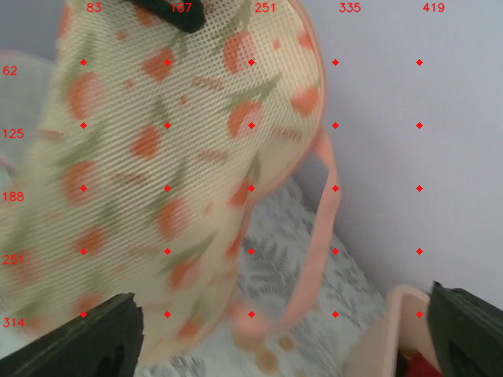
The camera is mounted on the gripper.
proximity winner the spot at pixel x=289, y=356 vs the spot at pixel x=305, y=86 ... The spot at pixel x=305, y=86.
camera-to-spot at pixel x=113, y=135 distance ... 22 centimetres.
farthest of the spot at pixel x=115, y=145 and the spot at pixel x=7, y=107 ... The spot at pixel x=7, y=107.
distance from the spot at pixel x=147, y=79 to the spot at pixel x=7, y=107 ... 33 centimetres.
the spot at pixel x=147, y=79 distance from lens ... 22 centimetres.
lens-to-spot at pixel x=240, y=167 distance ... 23 centimetres.
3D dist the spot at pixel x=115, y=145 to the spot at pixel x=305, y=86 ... 13 centimetres.
